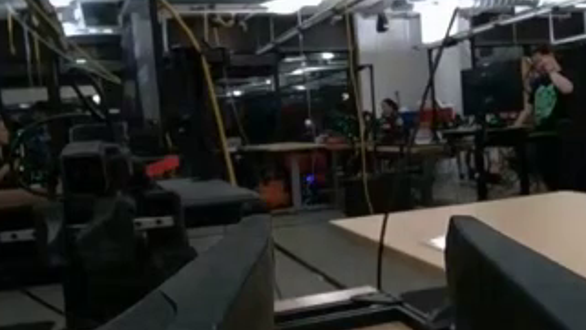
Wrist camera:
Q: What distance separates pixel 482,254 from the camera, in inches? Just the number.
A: 4
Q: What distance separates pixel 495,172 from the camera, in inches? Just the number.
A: 176
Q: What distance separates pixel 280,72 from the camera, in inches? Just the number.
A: 228
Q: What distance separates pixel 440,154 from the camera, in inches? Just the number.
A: 183
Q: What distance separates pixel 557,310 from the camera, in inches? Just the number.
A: 3
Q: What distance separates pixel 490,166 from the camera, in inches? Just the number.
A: 178
